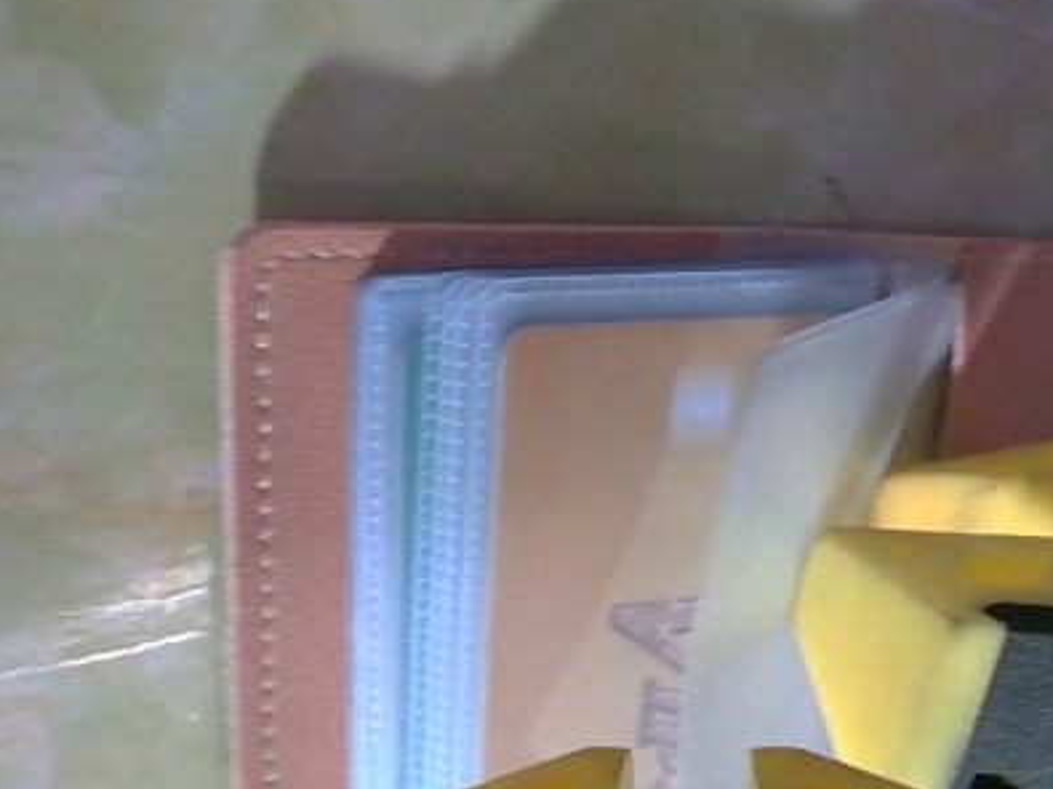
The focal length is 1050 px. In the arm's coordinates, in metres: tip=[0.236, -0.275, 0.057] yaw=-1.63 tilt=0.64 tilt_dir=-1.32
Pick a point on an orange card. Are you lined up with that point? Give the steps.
Orange card: pixel (598, 569)
Where the gripper would land if lowered vertically: (531, 595)
Gap right in the image ≈ 0.009 m
Gap up in the image ≈ 0.001 m
Image right, in the arm's axes = (cos(yaw), sin(yaw)) = (cos(-1.63), sin(-1.63)) = (-0.059, -0.998)
Image up, in the arm's axes = (-sin(yaw), cos(yaw)) = (0.998, -0.059)
Move = gap right * image right + gap up * image up = 0.009 * (-0.059, -0.998) + 0.001 * (0.998, -0.059) = (0.000, -0.009) m
Target = tip + move = (0.236, -0.275) + (0.000, -0.009) = (0.236, -0.284) m
Length of the move = sqrt(0.000^2 + (-0.009)^2) = 0.009 m
Lined up (within 0.02 m)? 0.009 < 0.02, so yes
